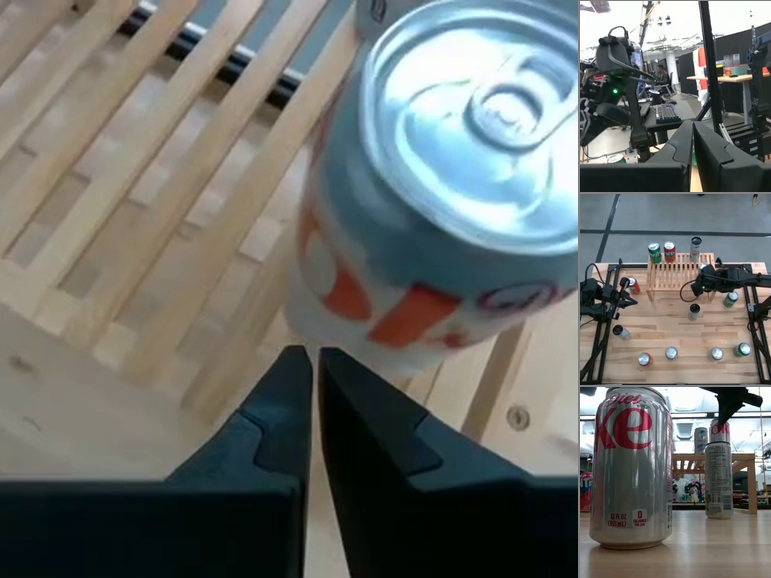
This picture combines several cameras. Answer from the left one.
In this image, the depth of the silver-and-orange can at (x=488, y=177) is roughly 8.8 cm.
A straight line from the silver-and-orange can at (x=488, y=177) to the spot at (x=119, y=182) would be 17.2 cm long.
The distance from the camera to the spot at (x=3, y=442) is 34.0 cm.
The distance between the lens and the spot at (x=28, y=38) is 24.0 cm.
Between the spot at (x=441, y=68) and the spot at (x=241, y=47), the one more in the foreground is the spot at (x=441, y=68).
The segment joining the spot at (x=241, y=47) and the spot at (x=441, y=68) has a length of 19.5 cm.
